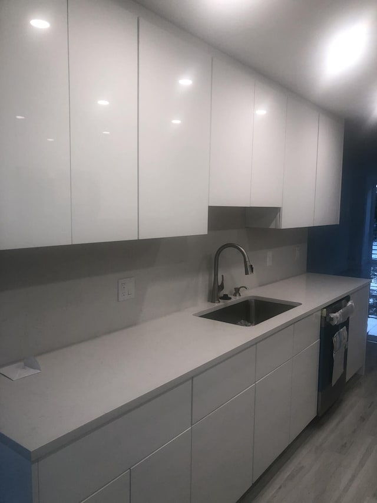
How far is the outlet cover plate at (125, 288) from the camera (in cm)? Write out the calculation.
Endpoints: (126, 278), (126, 300)
Physical span ~ 11.2 cm
Apparent span = 300 - 278 = 22 px
Focal length ~ 400 px
Distance from the camera = focal length * physical span / apparent span = 400 * 11.2 / 22 = 203.6 cm
